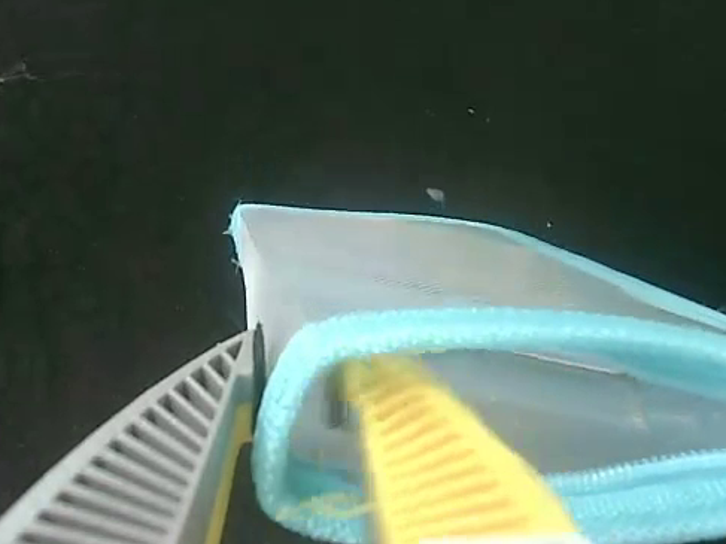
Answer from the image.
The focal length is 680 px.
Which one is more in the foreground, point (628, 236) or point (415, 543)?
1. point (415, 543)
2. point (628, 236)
1. point (415, 543)
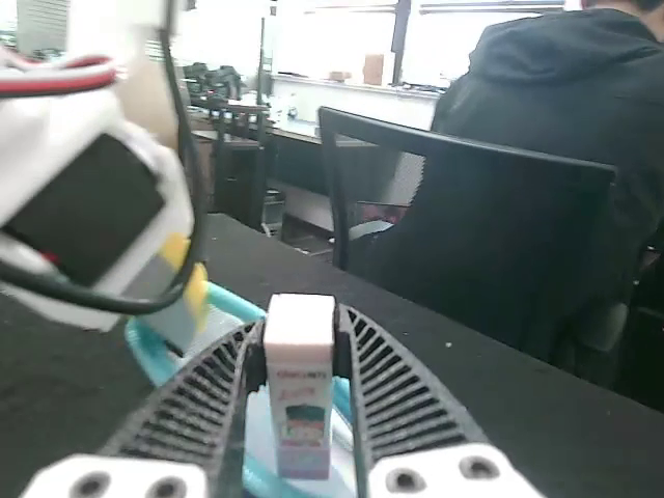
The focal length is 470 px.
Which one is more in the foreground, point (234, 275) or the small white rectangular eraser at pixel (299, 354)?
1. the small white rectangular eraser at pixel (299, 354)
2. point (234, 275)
1. the small white rectangular eraser at pixel (299, 354)
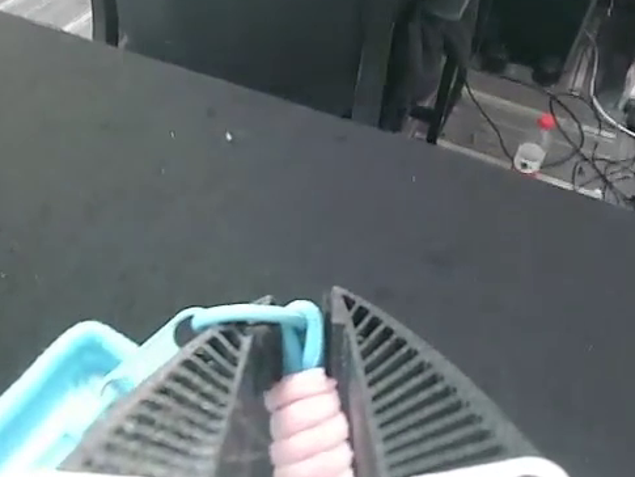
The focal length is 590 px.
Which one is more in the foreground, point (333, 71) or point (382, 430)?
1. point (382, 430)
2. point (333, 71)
1. point (382, 430)
